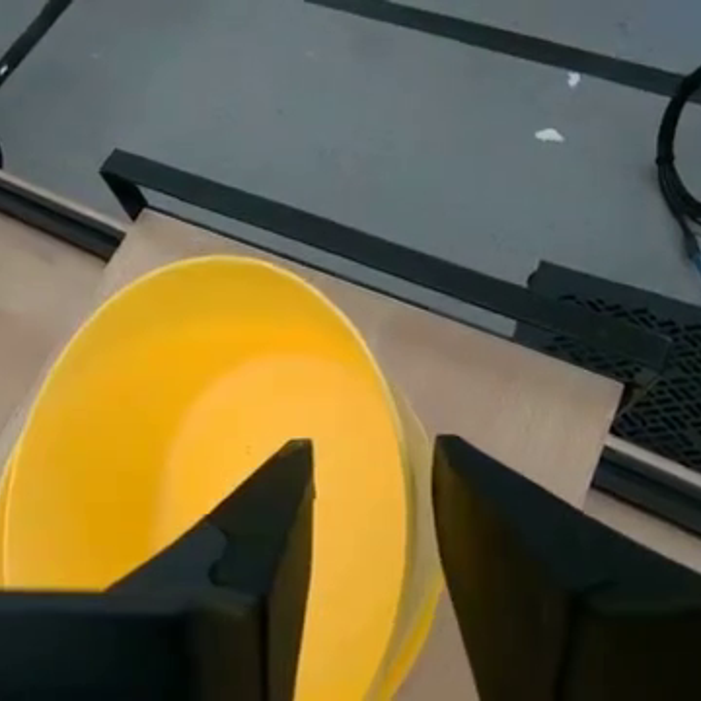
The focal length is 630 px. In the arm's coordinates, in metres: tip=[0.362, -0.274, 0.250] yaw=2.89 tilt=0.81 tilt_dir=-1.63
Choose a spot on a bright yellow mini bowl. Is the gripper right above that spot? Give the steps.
Bright yellow mini bowl: pixel (178, 468)
Spot straight below the gripper: (416, 587)
Offset right in the picture ≈ -0.056 m
Offset up in the picture ≈ 0.016 m
Picture right, in the arm's axes = (cos(yaw), sin(yaw)) = (cos(2.89), sin(2.89)) = (-0.969, 0.249)
Picture up, in the arm's axes = (-sin(yaw), cos(yaw)) = (-0.249, -0.969)
Move = offset right × picture right + offset up × picture up = -0.056 × (-0.969, 0.249) + 0.016 × (-0.249, -0.969) = (0.050, -0.029) m
New position = tip + move = (0.362, -0.274) + (0.050, -0.029) = (0.412, -0.303) m
Distance to move = √(0.050² + (-0.029)²) = 0.058 m
Lined up (within 0.02 m)? 0.058 ≥ 0.02, so no
